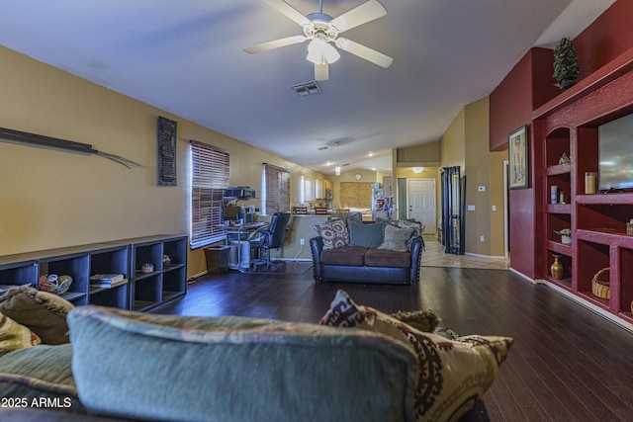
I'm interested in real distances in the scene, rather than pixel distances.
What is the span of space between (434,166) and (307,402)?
10.2 meters

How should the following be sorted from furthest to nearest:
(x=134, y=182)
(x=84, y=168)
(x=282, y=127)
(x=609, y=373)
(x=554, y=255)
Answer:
1. (x=282, y=127)
2. (x=554, y=255)
3. (x=134, y=182)
4. (x=84, y=168)
5. (x=609, y=373)

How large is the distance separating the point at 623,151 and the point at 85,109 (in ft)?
16.8

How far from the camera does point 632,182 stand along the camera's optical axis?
9.48 feet

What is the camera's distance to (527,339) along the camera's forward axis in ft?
8.56

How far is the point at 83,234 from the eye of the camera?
3043mm

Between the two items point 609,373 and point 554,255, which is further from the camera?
point 554,255

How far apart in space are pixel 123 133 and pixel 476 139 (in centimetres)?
627

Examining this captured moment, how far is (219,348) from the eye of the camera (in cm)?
56

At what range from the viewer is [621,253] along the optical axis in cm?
288

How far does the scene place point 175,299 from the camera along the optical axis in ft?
12.3

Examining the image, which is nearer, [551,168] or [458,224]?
[551,168]

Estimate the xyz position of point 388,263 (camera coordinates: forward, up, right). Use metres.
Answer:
(4.32, -0.71, 0.97)

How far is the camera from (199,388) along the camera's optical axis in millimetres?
550

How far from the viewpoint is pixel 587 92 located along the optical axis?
3217 millimetres

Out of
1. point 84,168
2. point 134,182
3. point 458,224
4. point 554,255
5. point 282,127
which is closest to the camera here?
point 84,168

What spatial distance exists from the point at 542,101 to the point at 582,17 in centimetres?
104

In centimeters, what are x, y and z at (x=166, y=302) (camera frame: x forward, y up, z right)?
(362, -104, -170)

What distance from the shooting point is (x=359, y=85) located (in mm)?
4312

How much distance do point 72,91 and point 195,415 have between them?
136 inches

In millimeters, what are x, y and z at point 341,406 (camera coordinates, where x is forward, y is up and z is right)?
(519, -318, 41)

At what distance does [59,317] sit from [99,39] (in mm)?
2311

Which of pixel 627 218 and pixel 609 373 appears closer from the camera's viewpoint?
pixel 609 373
